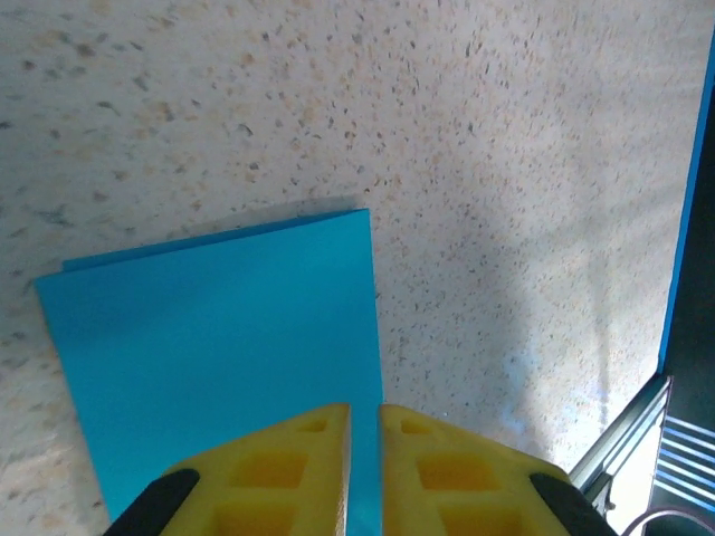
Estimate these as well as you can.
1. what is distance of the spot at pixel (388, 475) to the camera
6.6 centimetres.
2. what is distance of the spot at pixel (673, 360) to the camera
57.0 centimetres.
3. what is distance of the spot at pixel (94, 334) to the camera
10.9 centimetres.
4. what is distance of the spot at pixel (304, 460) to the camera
7.0 centimetres.
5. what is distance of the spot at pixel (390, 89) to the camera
15.9 centimetres.
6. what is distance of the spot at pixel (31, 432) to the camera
10.5 centimetres.
